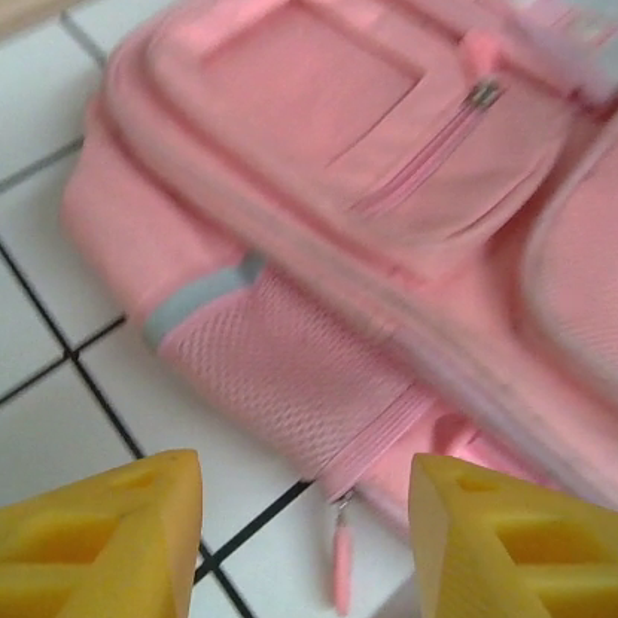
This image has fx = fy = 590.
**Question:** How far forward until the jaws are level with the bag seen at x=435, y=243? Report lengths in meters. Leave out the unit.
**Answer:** 0.112

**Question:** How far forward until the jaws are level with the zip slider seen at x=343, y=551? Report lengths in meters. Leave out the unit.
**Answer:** 0.067

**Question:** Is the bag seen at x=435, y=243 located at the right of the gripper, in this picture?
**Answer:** yes

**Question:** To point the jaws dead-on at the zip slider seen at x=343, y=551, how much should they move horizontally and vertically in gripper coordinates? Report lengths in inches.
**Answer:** right 0.6 and down 4.0

